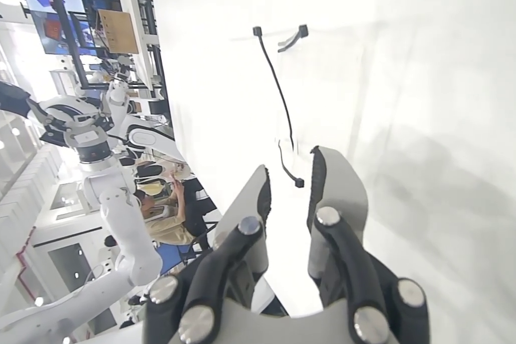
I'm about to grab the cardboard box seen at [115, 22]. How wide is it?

0.16 m.

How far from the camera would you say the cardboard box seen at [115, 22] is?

1.33 m.

